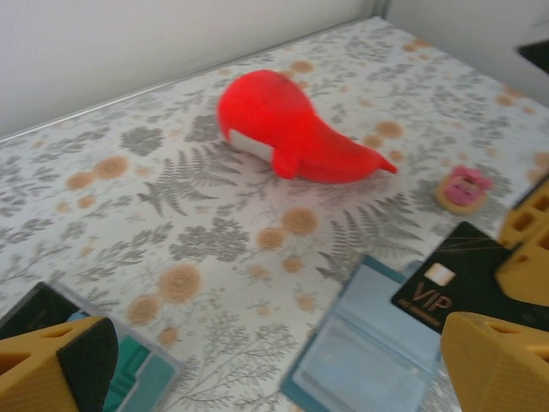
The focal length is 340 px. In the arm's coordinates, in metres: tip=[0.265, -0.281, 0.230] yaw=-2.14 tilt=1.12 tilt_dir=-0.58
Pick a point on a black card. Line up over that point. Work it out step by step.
Black card: at (450, 279)
Where the gripper would land: below the picture
Offset right in the picture ≈ 0.085 m
Offset up in the picture ≈ 0.043 m
Picture right, in the arm's axes = (cos(yaw), sin(yaw)) = (cos(-2.14), sin(-2.14)) = (-0.539, -0.842)
Picture up, in the arm's axes = (-sin(yaw), cos(yaw)) = (0.842, -0.539)
Move = offset right · picture right + offset up · picture up = 0.085 · (-0.539, -0.842) + 0.043 · (0.842, -0.539) = (-0.010, -0.095) m
Goal = tip + move = (0.265, -0.281) + (-0.010, -0.095) = (0.255, -0.376) m
Length of the move = √((-0.010)² + (-0.095)²) = 0.096 m
Lined up before the move (within 0.02 m)? 0.096 ≥ 0.02, so no
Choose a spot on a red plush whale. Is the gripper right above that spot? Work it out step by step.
Red plush whale: at (283, 129)
Where the gripper would land: below the picture
Offset right in the picture ≈ 0.014 m
Offset up in the picture ≈ 0.276 m
Picture right, in the arm's axes = (cos(yaw), sin(yaw)) = (cos(-2.14), sin(-2.14)) = (-0.539, -0.842)
Picture up, in the arm's axes = (-sin(yaw), cos(yaw)) = (0.842, -0.539)
Move = offset right · picture right + offset up · picture up = 0.014 · (-0.539, -0.842) + 0.276 · (0.842, -0.539) = (0.225, -0.161) m
Goal = tip + move = (0.265, -0.281) + (0.225, -0.161) = (0.490, -0.442) m
Length of the move = √(0.225² + (-0.161)²) = 0.277 m
Lined up (within 0.02 m)? 0.277 ≥ 0.02, so no
